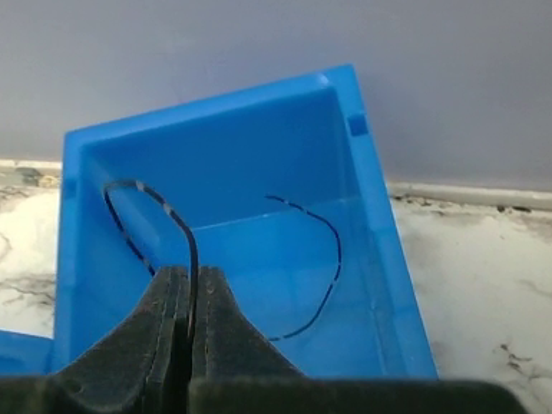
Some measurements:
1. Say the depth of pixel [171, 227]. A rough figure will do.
14 inches
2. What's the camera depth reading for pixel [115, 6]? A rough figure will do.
11 inches
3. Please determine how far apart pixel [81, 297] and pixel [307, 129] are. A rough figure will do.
6 inches
